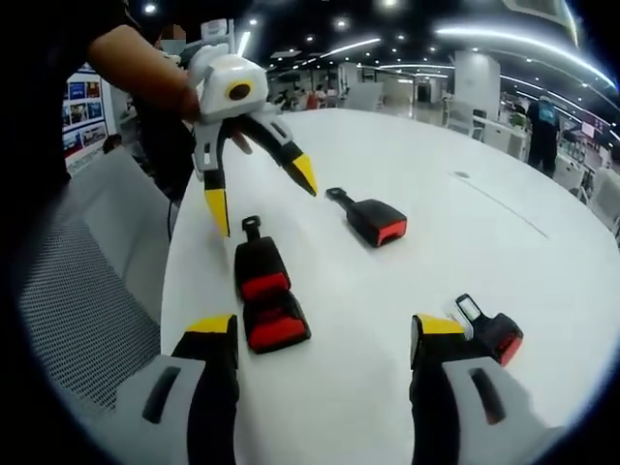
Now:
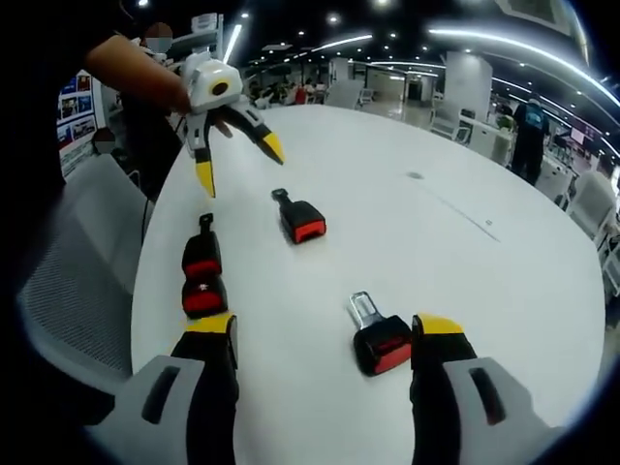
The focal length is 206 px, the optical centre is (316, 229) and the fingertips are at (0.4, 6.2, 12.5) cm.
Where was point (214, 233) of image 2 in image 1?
[270, 240]
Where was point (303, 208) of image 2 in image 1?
[380, 208]
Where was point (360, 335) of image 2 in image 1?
[476, 338]
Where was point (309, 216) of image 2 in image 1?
[390, 216]
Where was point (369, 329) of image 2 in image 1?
[481, 332]
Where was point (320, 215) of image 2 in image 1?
[400, 215]
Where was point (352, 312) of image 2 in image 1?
[457, 316]
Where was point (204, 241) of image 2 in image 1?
[259, 251]
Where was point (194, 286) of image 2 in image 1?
[262, 310]
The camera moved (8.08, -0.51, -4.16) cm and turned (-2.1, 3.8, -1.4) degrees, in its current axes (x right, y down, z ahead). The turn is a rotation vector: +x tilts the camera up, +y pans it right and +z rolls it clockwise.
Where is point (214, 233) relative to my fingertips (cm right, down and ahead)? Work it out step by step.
Same point in image 1: (270, 240)
Lens distortion: too large to triangulate
Depth by eye ≈ 28.1 cm
Right of the camera ≈ -15.3 cm
Down from the camera ≈ 0.7 cm
From the fingertips = (right, down, depth) - fingertips = (-15.3, 0.7, 28.1) - (0.4, 6.2, 12.5) = (-15.7, -5.5, 15.6) cm
If I closed now, would that point be between the fingertips? no
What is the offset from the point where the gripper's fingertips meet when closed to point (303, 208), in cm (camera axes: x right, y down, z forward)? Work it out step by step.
Same point in image 1: (380, 208)
Lens distortion: small
Corrected for the turn = (380, 208) rotated by (2.1, -3.8, 1.4) degrees = (366, 202)
Parallax in x = 366 - 303 = 63 px
Pixels from centre = 366 - 316 = 50 px
Depth = (focal length * move right - pixels from centre * move ahead) / parallax = (206 * 8.08 - 50 * (-4.16)) / 63 = (1664.48 - (-208)) / 63 = 1872.48 / 63 = 29.7 cm
Right of the camera = (x - centre x) * depth / focal length = (303 - 316) * 29.7 / 206 = -1.9 cm
Down from the camera = (y - centre y) * depth / focal length = (208 - 229) * 29.7 / 206 = -3.0 cm
From the fingertips = (right, down, depth) - fingertips = (-1.9, -3.0, 29.7) - (0.4, 6.2, 12.5) = (-2.3, -9.2, 17.2) cm
If I closed now, would that point be between the fingertips? no
